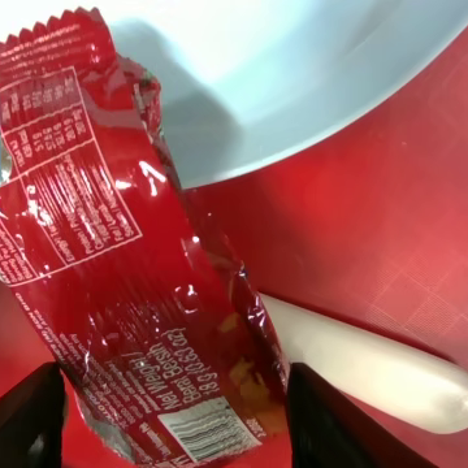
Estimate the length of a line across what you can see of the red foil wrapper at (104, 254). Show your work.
Physical size: about 3.7 cm
Edges: (15, 296), (196, 211)
Size in the image = sqrt((196 - 15)^2 + (296 - 211)^2) = 200 px
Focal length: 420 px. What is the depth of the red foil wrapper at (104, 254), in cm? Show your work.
Depth = focal length * physical size / size in the image = 420 * 3.7 / 200 = 7.8 cm
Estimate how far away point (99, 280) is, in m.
0.08
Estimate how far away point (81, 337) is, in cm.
8.2
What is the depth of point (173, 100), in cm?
10.2
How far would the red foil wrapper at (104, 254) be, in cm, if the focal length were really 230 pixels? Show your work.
Depth = focal length * physical size / size in the image = 230 * 3.7 / 200 = 4.3 cm
